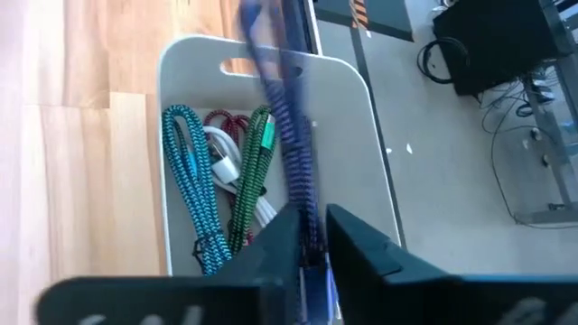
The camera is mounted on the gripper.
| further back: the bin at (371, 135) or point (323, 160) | Point (323, 160). |
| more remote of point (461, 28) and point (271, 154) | Point (461, 28). |
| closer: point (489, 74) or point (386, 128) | Point (386, 128). |
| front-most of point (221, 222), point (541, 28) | Point (221, 222). |
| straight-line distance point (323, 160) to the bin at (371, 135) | 5.6 centimeters. |
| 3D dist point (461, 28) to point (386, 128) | 106.2 centimeters. |
